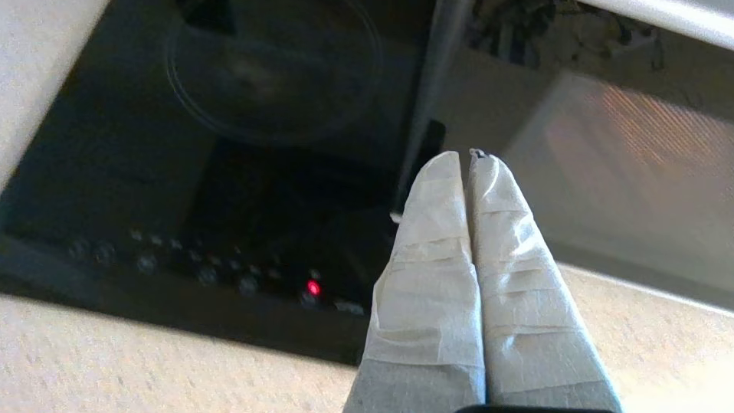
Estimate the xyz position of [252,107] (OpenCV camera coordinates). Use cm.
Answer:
(-9.1, -8.0, 40.7)

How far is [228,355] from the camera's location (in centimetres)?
34.9

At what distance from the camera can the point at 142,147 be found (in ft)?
1.293

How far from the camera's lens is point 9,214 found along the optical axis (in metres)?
0.375

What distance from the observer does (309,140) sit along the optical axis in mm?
399

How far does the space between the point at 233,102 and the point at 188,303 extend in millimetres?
160

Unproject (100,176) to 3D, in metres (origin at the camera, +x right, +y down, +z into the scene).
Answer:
(-0.196, -0.022, 0.386)

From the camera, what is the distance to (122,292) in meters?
0.359

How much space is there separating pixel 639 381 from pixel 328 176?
0.294m

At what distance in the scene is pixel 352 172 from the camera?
391mm

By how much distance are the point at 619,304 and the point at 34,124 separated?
485mm

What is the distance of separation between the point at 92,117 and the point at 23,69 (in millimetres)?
76

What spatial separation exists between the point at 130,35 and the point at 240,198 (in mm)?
176

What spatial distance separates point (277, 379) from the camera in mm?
344

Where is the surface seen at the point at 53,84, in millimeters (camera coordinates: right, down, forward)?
(-247, -97, 414)

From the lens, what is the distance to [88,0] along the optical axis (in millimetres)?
441

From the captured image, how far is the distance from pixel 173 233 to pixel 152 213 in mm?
23

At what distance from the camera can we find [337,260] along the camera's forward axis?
369mm
